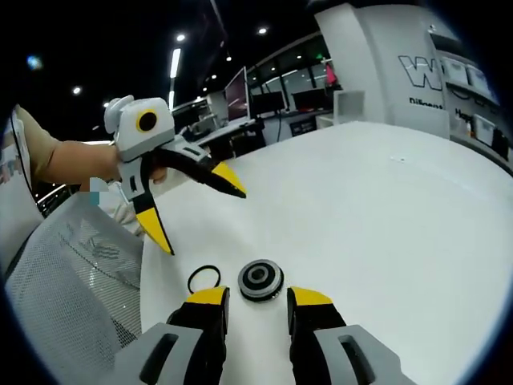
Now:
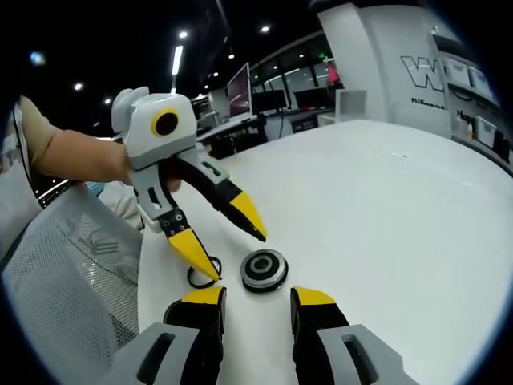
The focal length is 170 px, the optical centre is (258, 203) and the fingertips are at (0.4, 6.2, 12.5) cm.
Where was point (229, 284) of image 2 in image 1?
[230, 288]
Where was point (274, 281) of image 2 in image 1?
[270, 290]
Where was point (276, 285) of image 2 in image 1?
[273, 294]
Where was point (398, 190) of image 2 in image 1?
[396, 195]
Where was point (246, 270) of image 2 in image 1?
[244, 280]
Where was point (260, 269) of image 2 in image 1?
[257, 279]
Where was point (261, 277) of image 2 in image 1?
[258, 287]
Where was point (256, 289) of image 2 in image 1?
[254, 298]
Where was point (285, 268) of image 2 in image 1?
[281, 277]
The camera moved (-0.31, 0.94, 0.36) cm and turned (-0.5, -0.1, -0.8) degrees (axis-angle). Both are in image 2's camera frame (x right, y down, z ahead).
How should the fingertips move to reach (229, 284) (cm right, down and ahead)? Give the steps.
In image 1: (230, 288)
Lens distortion: small
Corrected for the turn = (230, 288) rotated by (0.5, 0.1, 0.8) degrees = (229, 286)
Disparity in y = 286 - 284 = 2 px, too small to triangulate
Depth by eye ≈ 15.4 cm
Right of the camera ≈ -2.9 cm
Down from the camera ≈ 8.0 cm
From the fingertips = (right, down, depth) - fingertips = (-2.9, 8.0, 15.4) - (0.4, 6.2, 12.5) = (-3.3, 1.8, 2.9) cm
Is that point where the fingertips would close? no
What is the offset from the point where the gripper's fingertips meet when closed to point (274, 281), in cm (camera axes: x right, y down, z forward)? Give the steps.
In image 1: (270, 290)
Lens distortion: small
Corrected for the turn = (270, 290) rotated by (0.5, 0.1, 0.8) degrees = (269, 288)
Disparity in y = 288 - 281 = 7 px, too small to triangulate
Depth by eye ≈ 12.9 cm
Right of the camera ≈ 1.3 cm
Down from the camera ≈ 6.4 cm
From the fingertips = (right, down, depth) - fingertips = (1.3, 6.4, 12.9) - (0.4, 6.2, 12.5) = (0.9, 0.2, 0.4) cm
Is that point where the fingertips would close? yes
